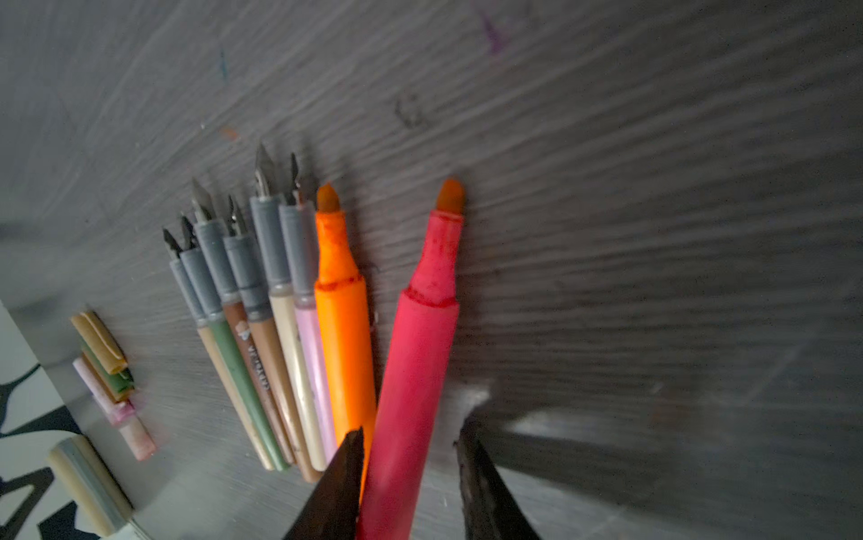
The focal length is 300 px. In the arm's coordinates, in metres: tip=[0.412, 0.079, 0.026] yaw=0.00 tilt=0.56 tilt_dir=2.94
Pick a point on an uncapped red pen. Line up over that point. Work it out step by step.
Uncapped red pen: pixel (429, 327)
Going straight down, the gripper lands at: (410, 445)
Offset right in the image ≈ 0.009 m
Offset up in the image ≈ 0.045 m
Image right, in the arm's axes = (cos(yaw), sin(yaw)) = (cos(0.00), sin(0.00)) = (1.000, 0.000)
Image up, in the arm's axes = (-sin(yaw), cos(yaw)) = (0.000, 1.000)
Move = offset right × image right + offset up × image up = 0.009 × (1.000, 0.000) + 0.045 × (0.000, 1.000) = (0.009, 0.045) m
Goal = tip + move = (0.412, 0.079) + (0.009, 0.045) = (0.421, 0.124) m
Distance to move = √(0.009² + 0.045²) = 0.046 m
Lined up before moving (within 0.02 m)? 0.046 ≥ 0.02, so no
